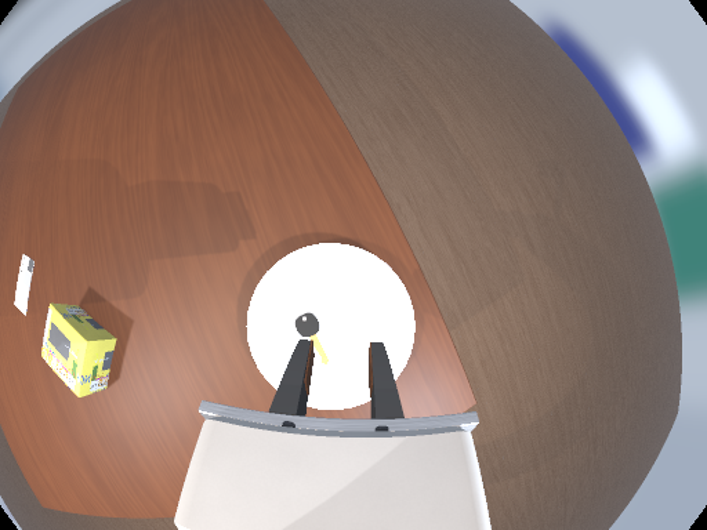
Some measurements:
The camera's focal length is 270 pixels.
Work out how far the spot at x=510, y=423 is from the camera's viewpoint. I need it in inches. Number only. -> 39.3
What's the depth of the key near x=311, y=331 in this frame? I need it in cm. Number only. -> 23.3
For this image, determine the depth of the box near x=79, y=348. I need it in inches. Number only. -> 5.9
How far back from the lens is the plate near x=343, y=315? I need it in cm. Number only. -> 24.3
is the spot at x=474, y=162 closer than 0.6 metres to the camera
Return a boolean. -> False
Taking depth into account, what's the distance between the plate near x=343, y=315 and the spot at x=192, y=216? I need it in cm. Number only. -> 18.7
